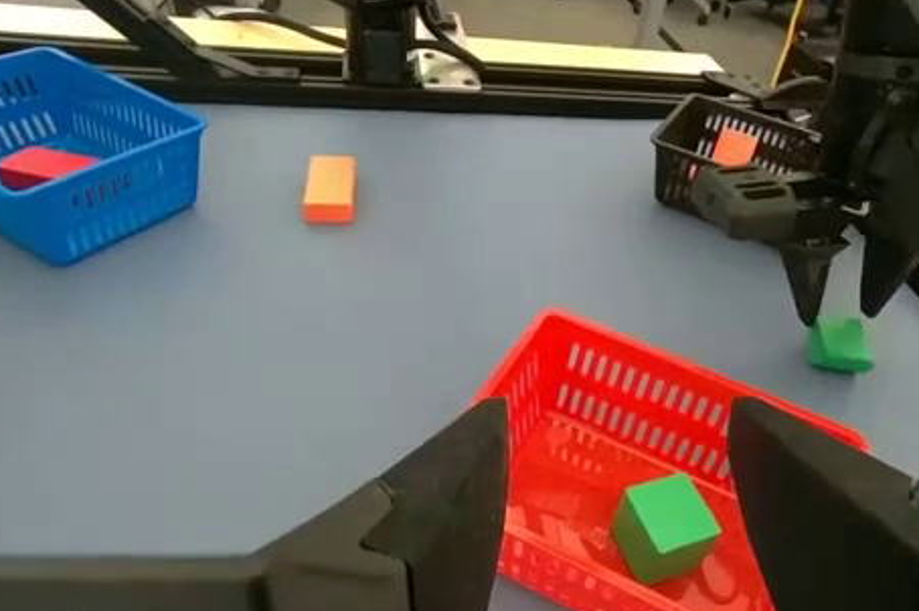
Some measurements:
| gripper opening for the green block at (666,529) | 4.0cm |
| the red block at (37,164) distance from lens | 39.0cm |
